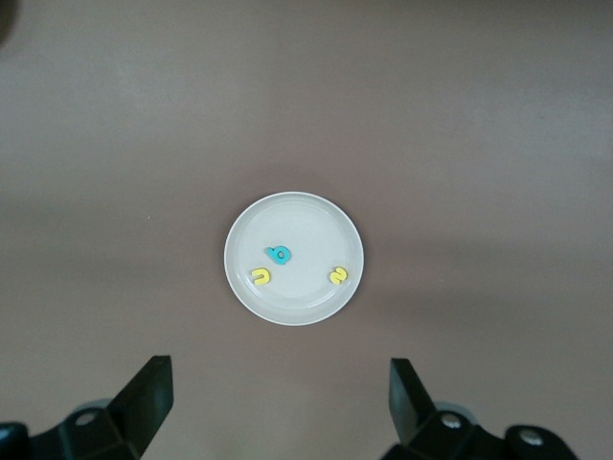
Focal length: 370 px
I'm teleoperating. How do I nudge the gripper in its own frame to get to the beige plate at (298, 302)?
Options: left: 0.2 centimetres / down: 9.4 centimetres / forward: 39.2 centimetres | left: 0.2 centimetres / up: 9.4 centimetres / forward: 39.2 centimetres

left: 0.2 centimetres / down: 9.4 centimetres / forward: 39.2 centimetres

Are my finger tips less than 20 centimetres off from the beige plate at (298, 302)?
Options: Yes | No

No

